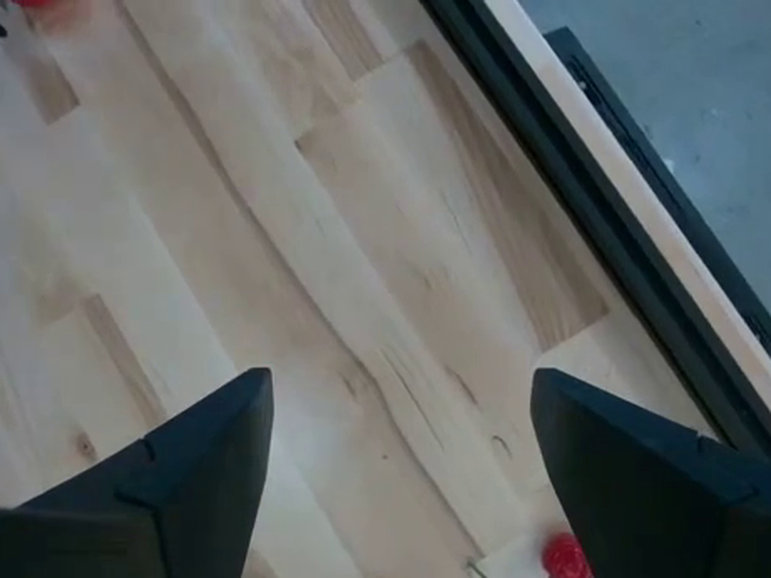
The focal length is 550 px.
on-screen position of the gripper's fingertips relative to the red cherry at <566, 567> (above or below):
Above
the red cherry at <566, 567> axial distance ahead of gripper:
10.4 centimeters
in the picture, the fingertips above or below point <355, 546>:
Above
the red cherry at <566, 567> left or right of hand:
Right
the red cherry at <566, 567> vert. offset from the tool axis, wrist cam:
15.9 centimeters down
